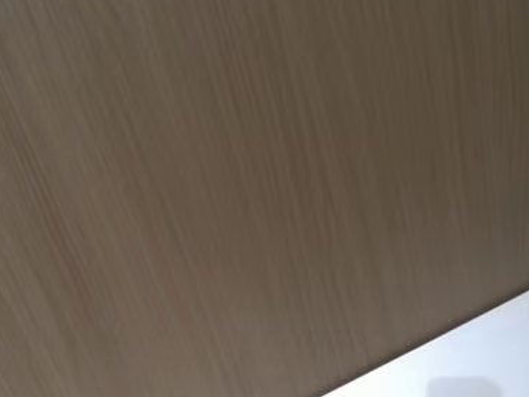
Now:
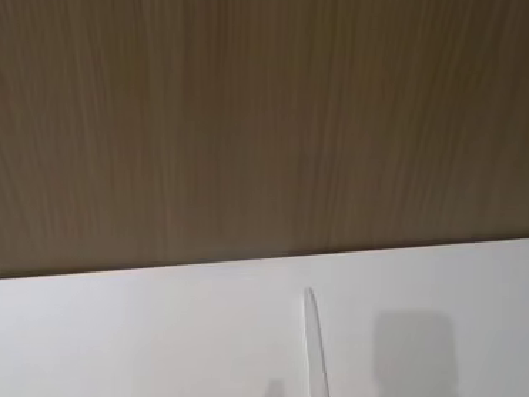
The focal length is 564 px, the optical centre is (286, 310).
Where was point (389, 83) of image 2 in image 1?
[251, 266]
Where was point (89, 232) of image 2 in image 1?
out of view
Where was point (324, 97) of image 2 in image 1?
[197, 301]
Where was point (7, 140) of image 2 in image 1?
out of view
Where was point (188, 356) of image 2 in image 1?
out of view
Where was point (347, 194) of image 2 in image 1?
[258, 368]
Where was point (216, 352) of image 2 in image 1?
out of view
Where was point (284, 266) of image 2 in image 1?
out of view
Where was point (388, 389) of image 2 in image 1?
out of view
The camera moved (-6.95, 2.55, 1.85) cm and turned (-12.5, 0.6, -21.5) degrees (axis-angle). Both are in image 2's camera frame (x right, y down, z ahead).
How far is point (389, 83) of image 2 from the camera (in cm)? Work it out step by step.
Match in image 1: (251, 266)
Lens distortion: small
Corrected for the turn = (251, 266) rotated by (12.5, -0.6, 21.5) degrees = (286, 129)
Disparity in x = 286 − 389 = -103 px
Pixels from centre = 286 − 286 = 0 px
Depth = (focal length × move right − pixels from centre × move ahead) / disparity = (564 × (-6.95) − 0 × 1.85) / (-103) = (-3919.8 − 0) / (-103) = -3919.8 / (-103) = 38.1 cm
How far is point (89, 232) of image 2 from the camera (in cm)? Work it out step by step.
Match in image 1: out of view, so can't triangulate
Depth ≈ 38.0 cm
